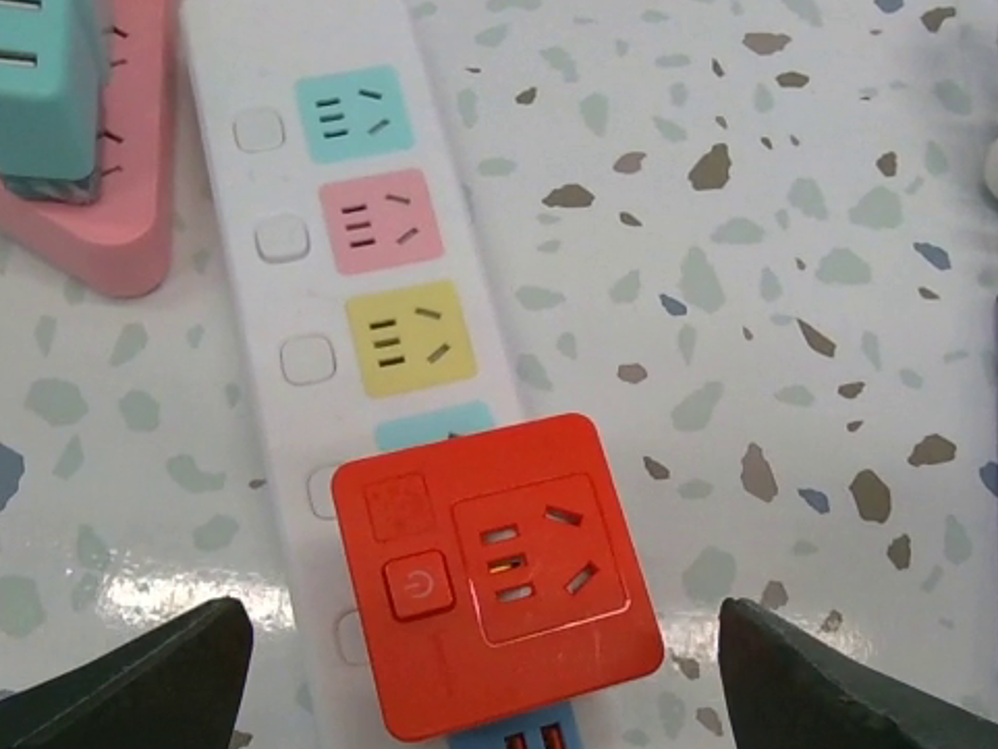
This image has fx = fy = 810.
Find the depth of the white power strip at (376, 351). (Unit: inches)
9.5 inches
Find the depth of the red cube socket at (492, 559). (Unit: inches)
6.5 inches
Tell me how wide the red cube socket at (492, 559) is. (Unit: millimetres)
57 millimetres
